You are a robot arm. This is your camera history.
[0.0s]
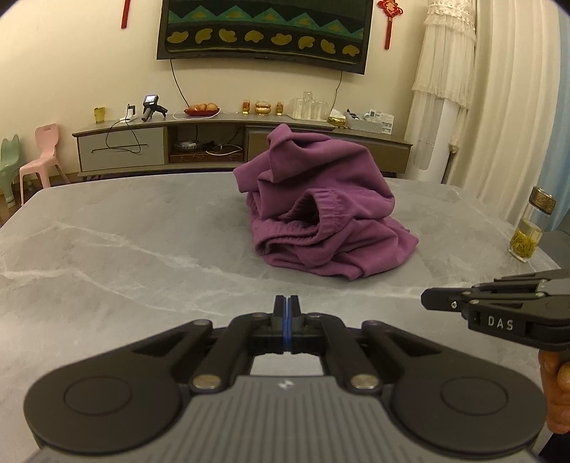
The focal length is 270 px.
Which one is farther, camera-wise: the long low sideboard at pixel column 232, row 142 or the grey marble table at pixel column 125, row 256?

long low sideboard

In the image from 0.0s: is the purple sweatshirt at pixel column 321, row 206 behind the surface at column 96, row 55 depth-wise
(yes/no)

No

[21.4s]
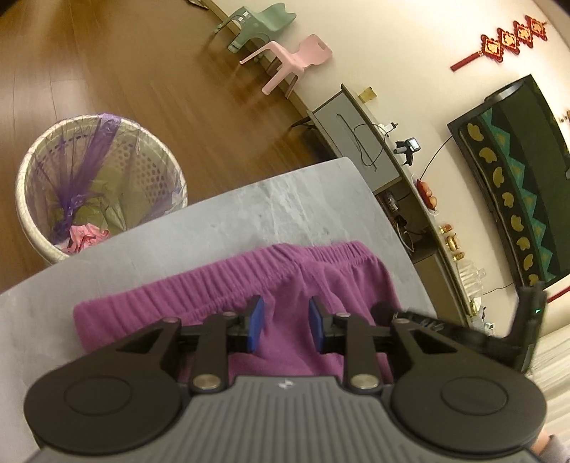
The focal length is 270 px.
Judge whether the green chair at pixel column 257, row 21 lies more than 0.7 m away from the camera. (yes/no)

Yes

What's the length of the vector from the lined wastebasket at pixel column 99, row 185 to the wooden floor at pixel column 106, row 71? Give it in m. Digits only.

0.747

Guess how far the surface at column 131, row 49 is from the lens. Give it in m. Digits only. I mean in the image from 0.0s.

1.225

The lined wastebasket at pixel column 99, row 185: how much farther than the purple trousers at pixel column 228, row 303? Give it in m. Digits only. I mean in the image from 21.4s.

0.274

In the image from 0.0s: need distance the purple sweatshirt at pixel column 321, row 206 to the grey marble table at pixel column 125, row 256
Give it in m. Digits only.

0.255

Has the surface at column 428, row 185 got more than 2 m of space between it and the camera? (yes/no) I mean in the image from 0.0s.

No

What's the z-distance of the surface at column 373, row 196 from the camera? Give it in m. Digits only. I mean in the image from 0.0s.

0.347

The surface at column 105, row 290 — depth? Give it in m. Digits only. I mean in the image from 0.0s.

0.248

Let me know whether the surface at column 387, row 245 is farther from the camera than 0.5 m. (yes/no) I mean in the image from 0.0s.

No

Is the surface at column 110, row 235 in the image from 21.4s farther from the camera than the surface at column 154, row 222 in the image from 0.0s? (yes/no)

Yes

